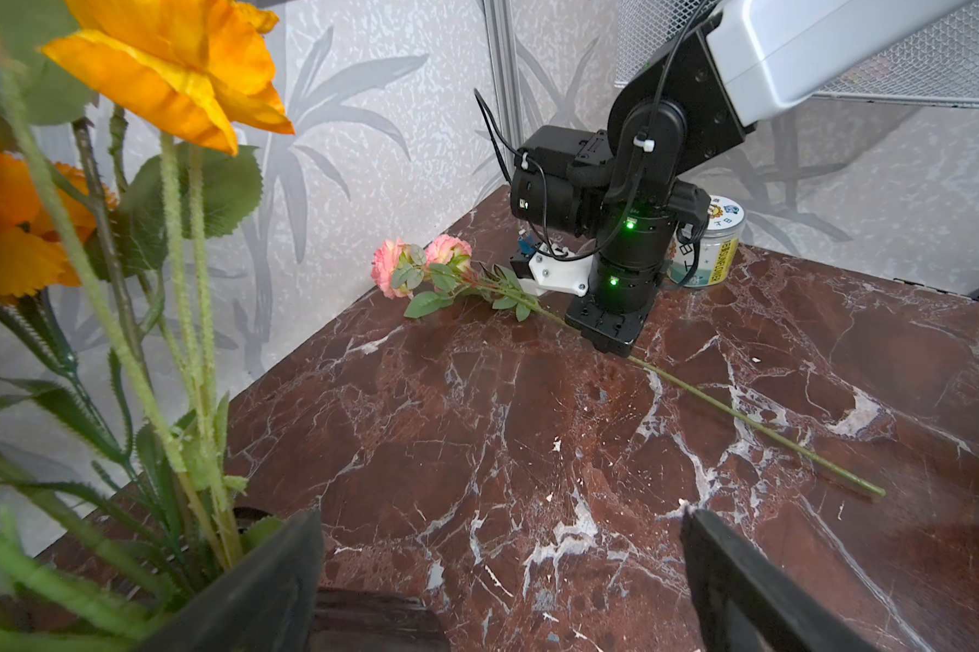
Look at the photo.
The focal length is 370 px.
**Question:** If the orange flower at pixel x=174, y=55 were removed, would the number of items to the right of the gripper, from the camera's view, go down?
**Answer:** no

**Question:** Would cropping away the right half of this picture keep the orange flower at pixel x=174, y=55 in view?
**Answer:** yes

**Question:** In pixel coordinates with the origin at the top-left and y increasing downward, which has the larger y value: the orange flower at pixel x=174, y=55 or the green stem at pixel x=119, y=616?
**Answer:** the green stem

